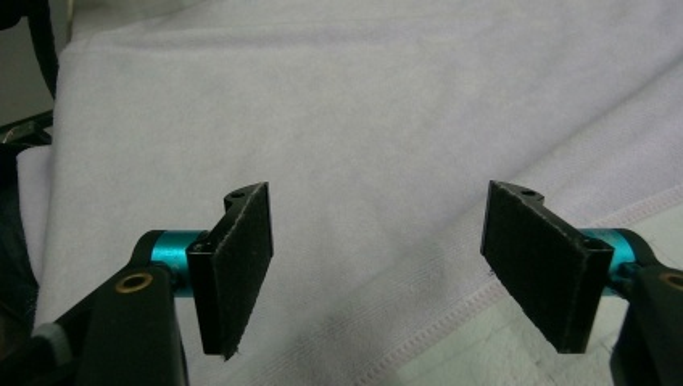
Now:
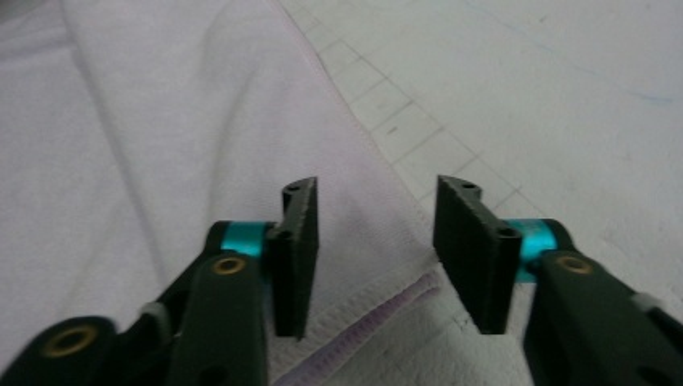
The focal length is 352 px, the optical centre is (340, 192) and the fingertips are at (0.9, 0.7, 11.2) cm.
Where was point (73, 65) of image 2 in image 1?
[213, 63]
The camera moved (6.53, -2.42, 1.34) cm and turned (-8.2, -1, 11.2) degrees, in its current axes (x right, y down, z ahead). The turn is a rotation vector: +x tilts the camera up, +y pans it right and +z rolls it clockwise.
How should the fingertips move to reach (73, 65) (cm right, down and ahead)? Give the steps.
In image 1: (213, 63)
Lens distortion: small
Corrected for the turn = (213, 63) rotated by (8.2, 1, -11.2) degrees = (184, 33)
Disparity in x = 184 - 73 = 111 px
Pixels from centre = 184 - 340 = -156 px
Depth = (focal length * move right - pixels from centre * move ahead) / disparity = (352 * 6.53 - (-156) * 1.34) / 111 = (2298.56 - (-209.04)) / 111 = 2507.6 / 111 = 22.6 cm
Right of the camera ~ -17.4 cm
Down from the camera ~ -8.3 cm
Offset = (right, down, depth) - fingertips = (-17.4, -8.3, 22.6) - (0.9, 0.7, 11.2) = (-18.3, -9.0, 11.4) cm
Between the fingers? no
